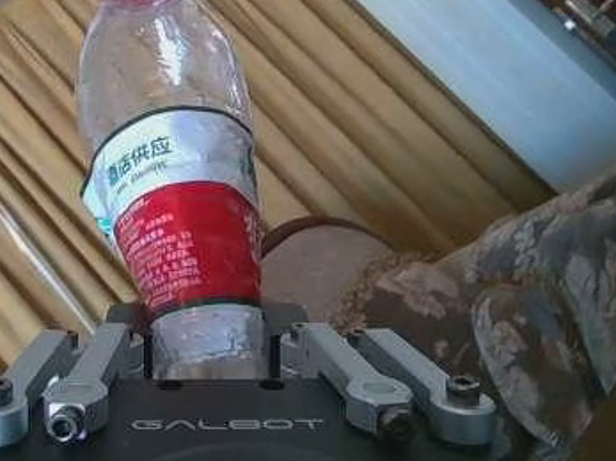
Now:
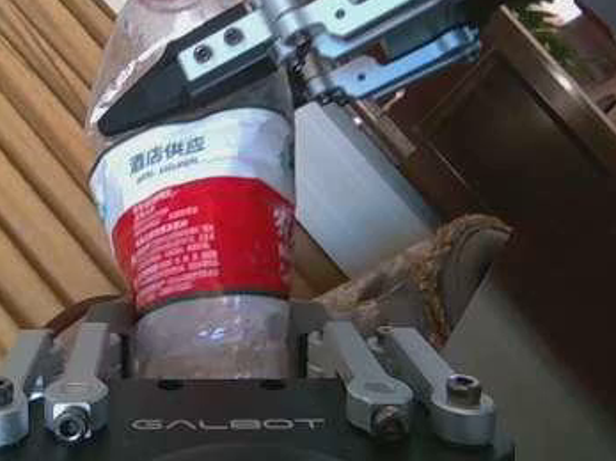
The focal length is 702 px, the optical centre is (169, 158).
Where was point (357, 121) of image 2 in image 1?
[569, 25]
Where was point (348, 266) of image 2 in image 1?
[558, 181]
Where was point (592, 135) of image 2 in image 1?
out of view
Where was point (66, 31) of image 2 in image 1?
out of view
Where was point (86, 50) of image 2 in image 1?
out of view
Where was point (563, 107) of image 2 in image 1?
out of view
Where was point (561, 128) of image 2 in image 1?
out of view
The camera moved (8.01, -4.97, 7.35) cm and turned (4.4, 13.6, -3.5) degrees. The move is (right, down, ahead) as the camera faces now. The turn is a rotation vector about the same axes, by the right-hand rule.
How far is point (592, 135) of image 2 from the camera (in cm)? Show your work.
Same point in image 1: out of view, so can't triangulate
Estimated depth ≈ 233.7 cm
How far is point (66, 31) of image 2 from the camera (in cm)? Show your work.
Same point in image 1: out of view, so can't triangulate
Estimated depth ≈ 298.6 cm
